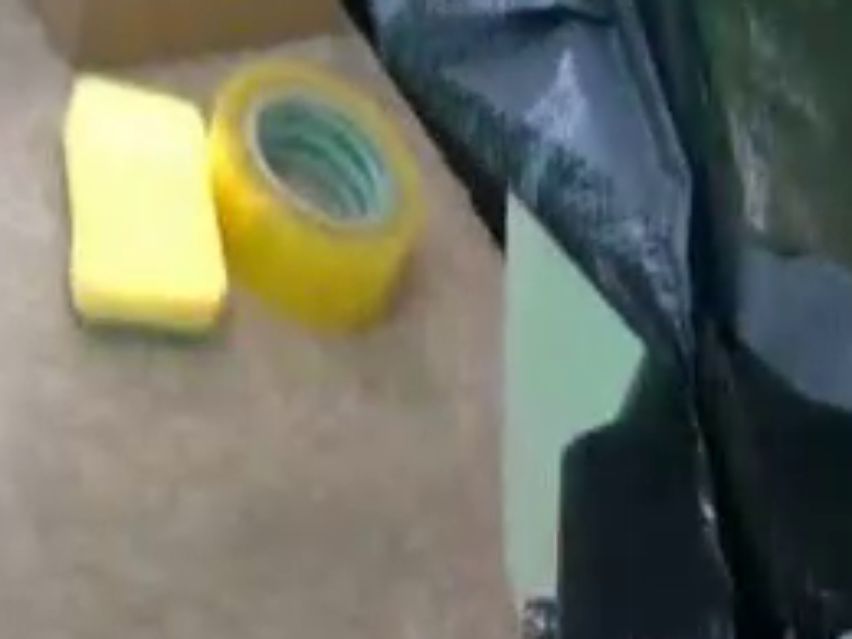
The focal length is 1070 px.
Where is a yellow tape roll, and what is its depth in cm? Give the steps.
Location: (355, 175)
Edges: (214, 194), (421, 194)
Size in the image = 421 - 214 = 207 px
Real size ≈ 12.1 cm
Distance = focal length * real size / size in the image = 1070 * 12.1 / 207 = 62.5 cm
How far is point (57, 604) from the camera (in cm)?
42.3
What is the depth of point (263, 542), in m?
0.490
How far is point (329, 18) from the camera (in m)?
0.722
